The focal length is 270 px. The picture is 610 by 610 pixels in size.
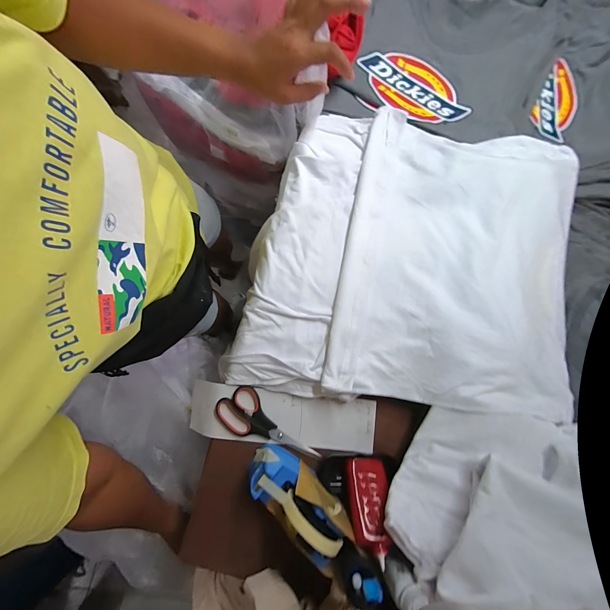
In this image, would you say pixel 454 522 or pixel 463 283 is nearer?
pixel 454 522

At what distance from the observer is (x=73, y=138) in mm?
173

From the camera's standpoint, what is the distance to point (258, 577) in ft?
1.204

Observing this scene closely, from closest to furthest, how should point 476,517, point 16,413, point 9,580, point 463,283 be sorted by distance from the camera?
point 16,413, point 476,517, point 463,283, point 9,580

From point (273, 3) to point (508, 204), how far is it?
48.3cm

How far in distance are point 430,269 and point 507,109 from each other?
0.370 meters

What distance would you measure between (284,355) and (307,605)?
0.337 meters

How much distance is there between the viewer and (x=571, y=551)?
0.304 m

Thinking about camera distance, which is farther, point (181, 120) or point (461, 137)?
point (181, 120)

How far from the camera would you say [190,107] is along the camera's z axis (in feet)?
1.760

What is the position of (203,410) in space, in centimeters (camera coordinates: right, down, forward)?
(-16.2, 16.8, 43.3)

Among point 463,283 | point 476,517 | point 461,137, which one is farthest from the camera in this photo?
point 461,137

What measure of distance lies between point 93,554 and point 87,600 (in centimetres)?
89.5

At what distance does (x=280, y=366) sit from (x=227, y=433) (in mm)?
134

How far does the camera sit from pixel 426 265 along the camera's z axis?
44.1 centimetres

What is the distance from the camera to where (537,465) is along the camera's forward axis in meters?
0.348

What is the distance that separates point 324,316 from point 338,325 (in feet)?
0.088

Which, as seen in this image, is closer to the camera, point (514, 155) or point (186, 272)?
point (186, 272)

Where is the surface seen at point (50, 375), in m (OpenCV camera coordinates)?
(-0.189, 0.053, 0.200)

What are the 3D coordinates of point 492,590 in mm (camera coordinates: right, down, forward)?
(203, 310, 293)

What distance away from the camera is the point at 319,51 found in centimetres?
28.6

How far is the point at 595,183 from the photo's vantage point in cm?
53.0

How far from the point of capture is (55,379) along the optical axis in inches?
8.08
